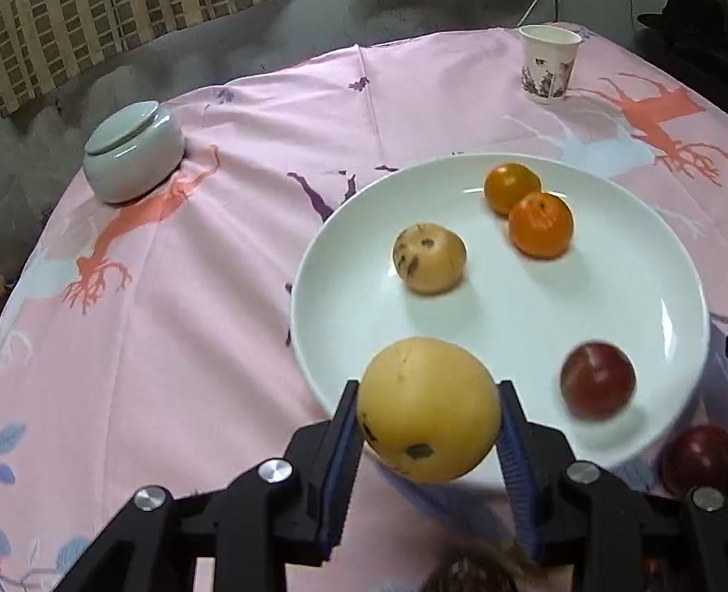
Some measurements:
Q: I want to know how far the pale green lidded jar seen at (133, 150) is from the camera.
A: around 41.9 centimeters
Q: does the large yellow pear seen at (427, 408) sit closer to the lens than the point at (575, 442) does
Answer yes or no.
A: yes
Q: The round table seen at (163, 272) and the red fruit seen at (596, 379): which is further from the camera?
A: the round table
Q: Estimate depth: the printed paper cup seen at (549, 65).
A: around 38.7 centimeters
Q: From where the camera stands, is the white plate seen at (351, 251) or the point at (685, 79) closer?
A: the white plate seen at (351, 251)
